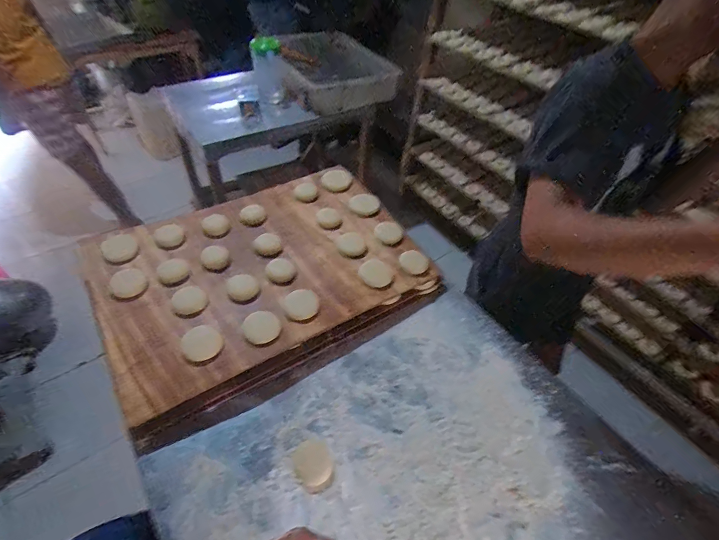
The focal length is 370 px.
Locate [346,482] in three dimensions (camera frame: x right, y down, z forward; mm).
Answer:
(-19, 304, 527)

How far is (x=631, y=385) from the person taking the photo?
0.695 m

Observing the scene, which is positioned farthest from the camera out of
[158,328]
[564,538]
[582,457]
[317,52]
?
[317,52]

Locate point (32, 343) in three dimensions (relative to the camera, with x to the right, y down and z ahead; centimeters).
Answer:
(-155.3, 35.0, 174.9)

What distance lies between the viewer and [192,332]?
2.045 ft

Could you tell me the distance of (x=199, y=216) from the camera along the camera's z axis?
841 mm

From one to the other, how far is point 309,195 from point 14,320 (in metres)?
1.783

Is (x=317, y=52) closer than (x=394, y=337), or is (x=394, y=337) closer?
(x=394, y=337)

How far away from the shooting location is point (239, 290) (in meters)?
0.693

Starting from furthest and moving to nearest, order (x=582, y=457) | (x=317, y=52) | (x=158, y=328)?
(x=317, y=52) → (x=158, y=328) → (x=582, y=457)

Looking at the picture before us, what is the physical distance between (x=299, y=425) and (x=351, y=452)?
9.2 cm

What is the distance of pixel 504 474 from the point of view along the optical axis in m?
0.533

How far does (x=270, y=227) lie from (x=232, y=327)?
263mm

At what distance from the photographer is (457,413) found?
60.2cm

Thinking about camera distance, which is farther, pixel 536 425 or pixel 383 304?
pixel 383 304

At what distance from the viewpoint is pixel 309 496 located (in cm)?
51.5

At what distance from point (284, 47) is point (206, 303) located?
1.423 metres

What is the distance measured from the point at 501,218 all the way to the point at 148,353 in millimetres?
795

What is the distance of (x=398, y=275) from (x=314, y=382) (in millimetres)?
262

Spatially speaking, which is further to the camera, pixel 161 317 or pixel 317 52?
pixel 317 52

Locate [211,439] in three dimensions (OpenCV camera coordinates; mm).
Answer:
(-224, 257, 559)

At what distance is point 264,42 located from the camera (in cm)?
146.3

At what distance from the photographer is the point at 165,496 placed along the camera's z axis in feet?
1.649
